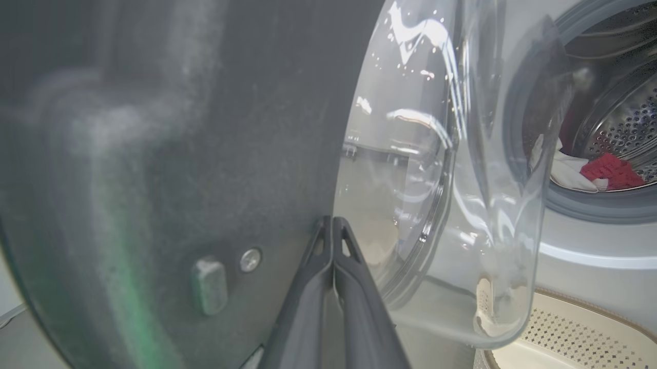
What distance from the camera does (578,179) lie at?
0.41 meters

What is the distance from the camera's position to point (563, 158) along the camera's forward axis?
0.42 metres

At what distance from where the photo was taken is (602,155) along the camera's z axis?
0.40m
